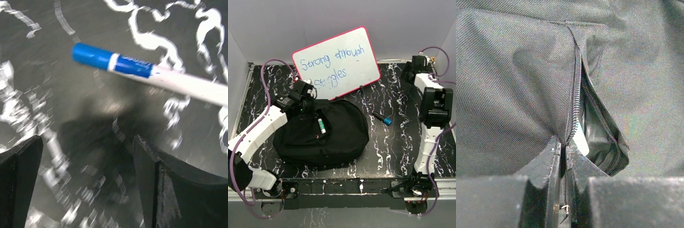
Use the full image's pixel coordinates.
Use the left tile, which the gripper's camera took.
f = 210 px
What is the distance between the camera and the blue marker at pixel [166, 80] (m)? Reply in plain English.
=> In this image, the depth of the blue marker at pixel [166, 80] is roughly 0.166 m.
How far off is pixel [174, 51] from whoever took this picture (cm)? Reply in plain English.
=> Along the camera's viewing axis, pixel [174, 51] is 17.2 cm out.
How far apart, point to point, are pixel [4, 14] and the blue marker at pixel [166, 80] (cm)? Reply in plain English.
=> The 3D distance between pixel [4, 14] and the blue marker at pixel [166, 80] comes to 15.6 cm.
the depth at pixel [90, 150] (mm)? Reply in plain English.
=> Seen from the camera, pixel [90, 150] lies at a depth of 182 mm.
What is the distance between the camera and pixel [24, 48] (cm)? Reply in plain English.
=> In this image, the depth of pixel [24, 48] is roughly 18.2 cm.
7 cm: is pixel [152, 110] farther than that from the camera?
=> Yes.
